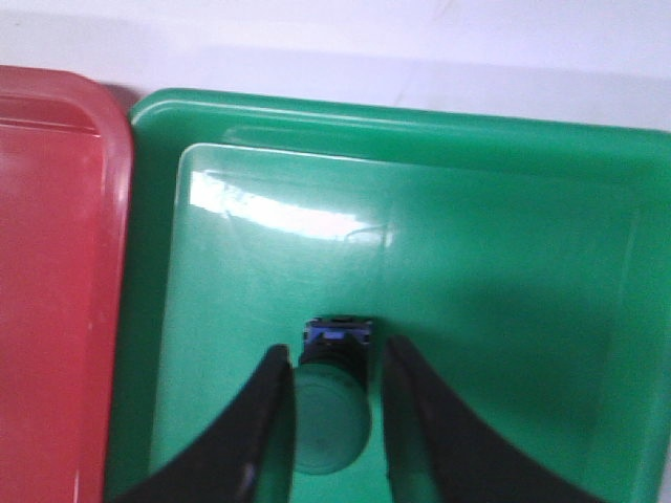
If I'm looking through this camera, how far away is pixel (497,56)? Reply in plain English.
231 millimetres.
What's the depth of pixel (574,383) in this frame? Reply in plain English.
About 236 millimetres.
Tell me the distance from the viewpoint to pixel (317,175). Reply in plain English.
Around 246 millimetres.
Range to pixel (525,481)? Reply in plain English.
Pixel (525,481) sits about 63 millimetres away.
